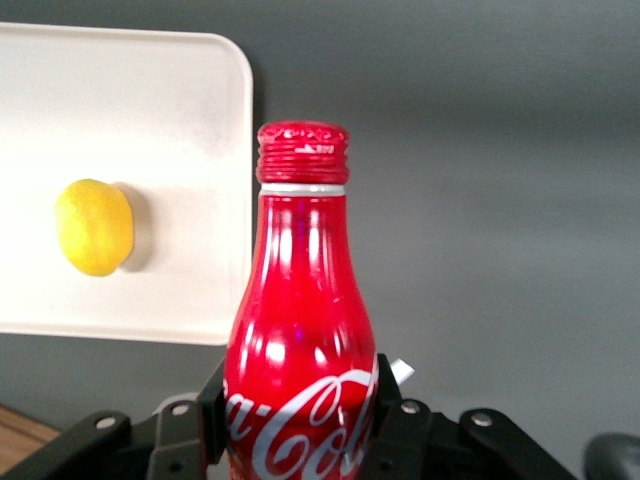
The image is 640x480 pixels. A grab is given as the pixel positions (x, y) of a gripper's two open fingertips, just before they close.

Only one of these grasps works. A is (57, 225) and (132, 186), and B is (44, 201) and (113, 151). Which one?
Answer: A

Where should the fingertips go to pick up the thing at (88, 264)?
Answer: [[71, 176], [139, 262]]

